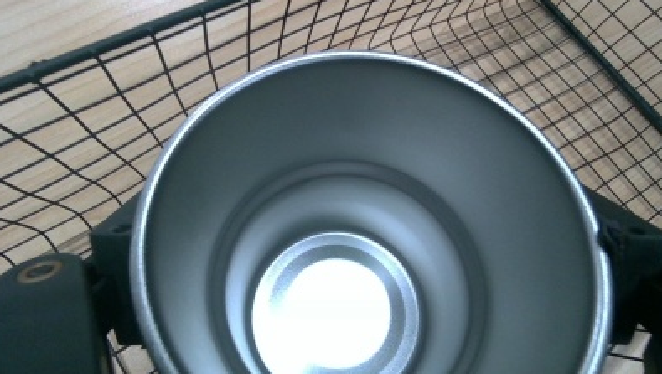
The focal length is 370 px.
**please estimate depth for pixel x=44, y=114**
It's roughly 6.5 inches from the lens.

**Pixel x=552, y=54 is how far from the camera?**
Its depth is about 8.0 inches.

**I'd like to know the distance between pixel x=332, y=2 and pixel x=9, y=123.**
6.5 inches

**Where along the depth axis is pixel x=9, y=123, counting from the camera?**
Depth: 6.4 inches.

**So how far is pixel x=579, y=146 from pixel x=600, y=77?**
About 2.0 inches apart.

**Taking 3 inches as the threshold, is pixel x=579, y=146 beyond it from the camera? Return a boolean.**
true

**Checking: how far is pixel x=600, y=77 from my camera right now?**
Close to 7.9 inches.

